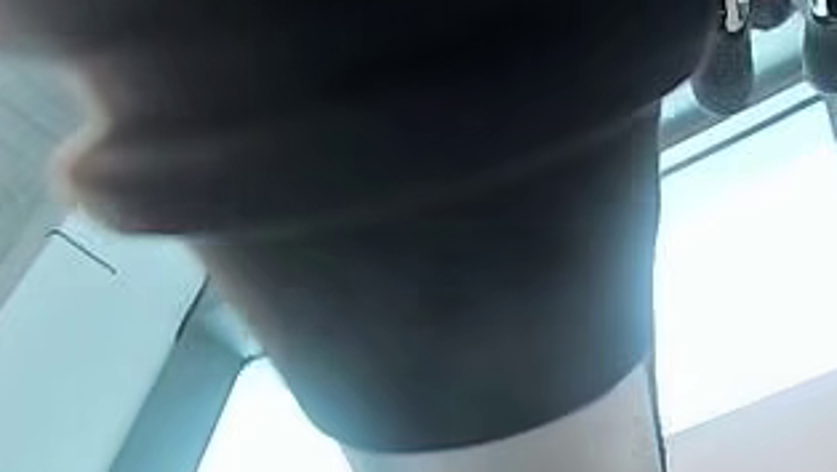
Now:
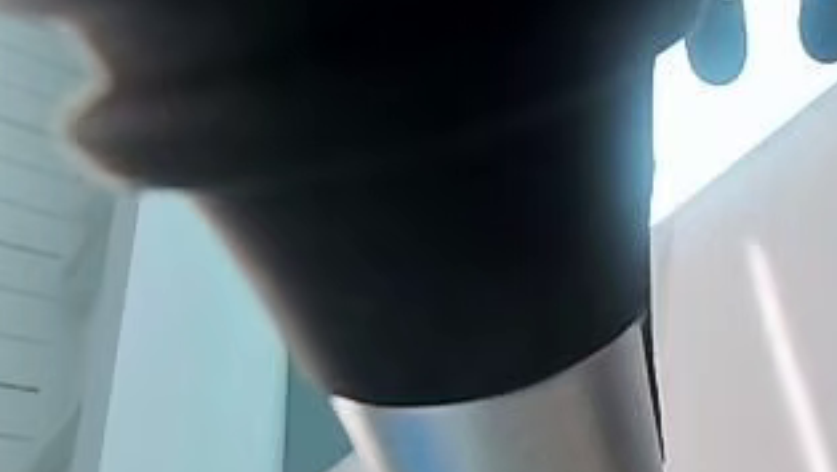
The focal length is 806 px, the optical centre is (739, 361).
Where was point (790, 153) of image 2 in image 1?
[682, 470]
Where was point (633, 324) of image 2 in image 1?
on the gripper
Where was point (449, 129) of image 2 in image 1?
on the gripper
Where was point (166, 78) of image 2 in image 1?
on the gripper
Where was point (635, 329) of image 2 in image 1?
on the gripper
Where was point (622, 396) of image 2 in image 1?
on the gripper
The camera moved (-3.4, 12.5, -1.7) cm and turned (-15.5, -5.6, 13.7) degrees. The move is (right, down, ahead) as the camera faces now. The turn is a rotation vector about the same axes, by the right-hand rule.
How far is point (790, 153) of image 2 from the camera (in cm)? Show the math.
In image 1: (682, 470)
Lens distortion: small
Without the rotation = (682, 470) rotated by (15.5, 5.6, -13.7) degrees = (762, 253)
Disparity in y = 253 - 153 = 100 px
Pixels from centre = 253 - 361 = -108 px
Depth = (focal length * move down - pixels from centre * move ahead) / disparity = (806 * 12.5 - (-108) * (-1.7)) / 100 = (10075 - 183.6) / 100 = 9891.4 / 100 = 98.9 cm
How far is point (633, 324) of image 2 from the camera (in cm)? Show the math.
In image 1: it moves with the camera, so can't triangulate
Depth: about 6.7 cm
